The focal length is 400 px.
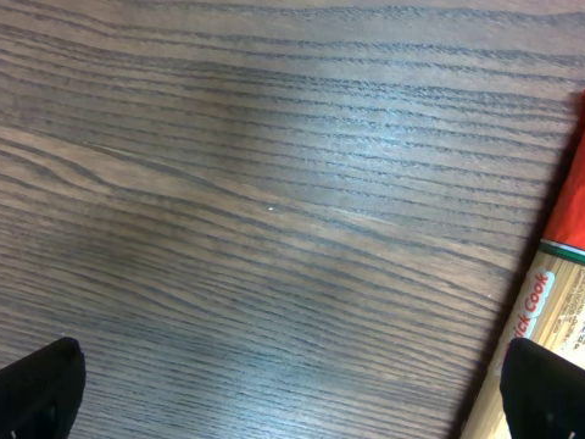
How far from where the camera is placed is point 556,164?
0.181 metres

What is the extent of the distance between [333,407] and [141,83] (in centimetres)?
17.3

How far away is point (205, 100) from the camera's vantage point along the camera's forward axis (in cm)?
16.9

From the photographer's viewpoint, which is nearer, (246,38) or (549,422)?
(549,422)

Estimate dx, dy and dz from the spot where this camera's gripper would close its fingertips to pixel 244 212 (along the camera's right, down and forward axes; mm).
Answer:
(-19, -37, 82)

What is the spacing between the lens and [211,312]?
0.182 m

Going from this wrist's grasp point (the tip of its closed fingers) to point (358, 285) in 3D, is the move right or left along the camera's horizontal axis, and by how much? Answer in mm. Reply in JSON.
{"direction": "right", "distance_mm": 33}

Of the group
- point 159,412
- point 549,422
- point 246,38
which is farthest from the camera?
point 159,412

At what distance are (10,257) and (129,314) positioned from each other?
0.058 metres

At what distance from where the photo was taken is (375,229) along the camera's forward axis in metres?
0.181

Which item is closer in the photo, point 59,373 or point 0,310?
point 59,373

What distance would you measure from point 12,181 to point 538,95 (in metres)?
0.235

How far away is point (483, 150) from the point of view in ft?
0.587

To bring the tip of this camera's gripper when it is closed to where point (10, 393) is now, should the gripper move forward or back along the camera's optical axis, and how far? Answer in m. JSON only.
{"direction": "back", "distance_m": 0.027}

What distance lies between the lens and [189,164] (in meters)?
0.173

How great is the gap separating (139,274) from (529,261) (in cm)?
18.2

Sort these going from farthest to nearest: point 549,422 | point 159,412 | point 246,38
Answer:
point 159,412 → point 246,38 → point 549,422

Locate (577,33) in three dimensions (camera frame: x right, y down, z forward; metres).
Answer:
(0.125, -0.082, 0.174)

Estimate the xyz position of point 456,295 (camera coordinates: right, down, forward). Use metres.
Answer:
(0.077, 0.036, 0.187)

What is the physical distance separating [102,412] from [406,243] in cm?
16.5

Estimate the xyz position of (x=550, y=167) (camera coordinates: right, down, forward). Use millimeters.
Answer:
(118, -24, 182)

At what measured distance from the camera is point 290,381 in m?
0.189

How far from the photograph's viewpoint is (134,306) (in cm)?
18.0

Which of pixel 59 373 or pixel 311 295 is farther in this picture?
pixel 311 295

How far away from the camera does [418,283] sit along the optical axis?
0.608ft

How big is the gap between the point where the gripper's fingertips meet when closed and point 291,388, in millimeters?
105

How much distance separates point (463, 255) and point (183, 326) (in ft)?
0.441
